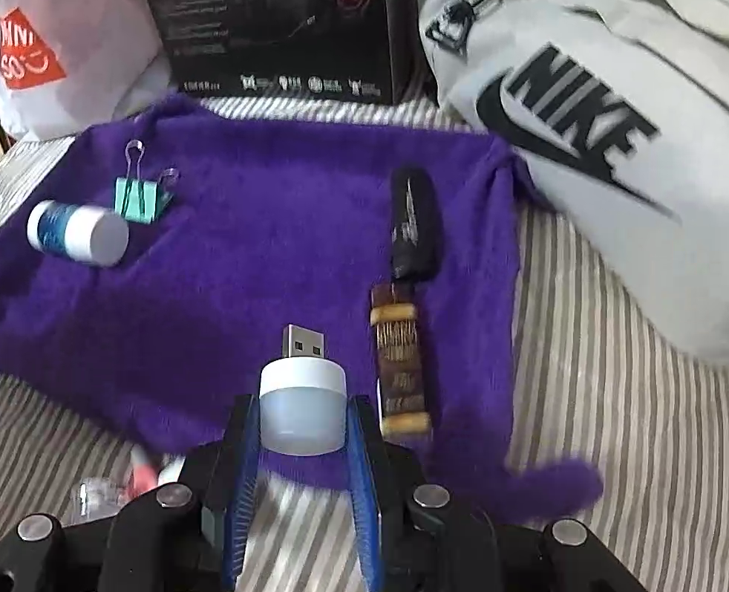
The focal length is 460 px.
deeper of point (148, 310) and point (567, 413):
Point (148, 310)
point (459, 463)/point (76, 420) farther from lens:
Point (76, 420)
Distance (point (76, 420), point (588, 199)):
0.30 m
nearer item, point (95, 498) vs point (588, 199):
Point (95, 498)
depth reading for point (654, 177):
0.18 m
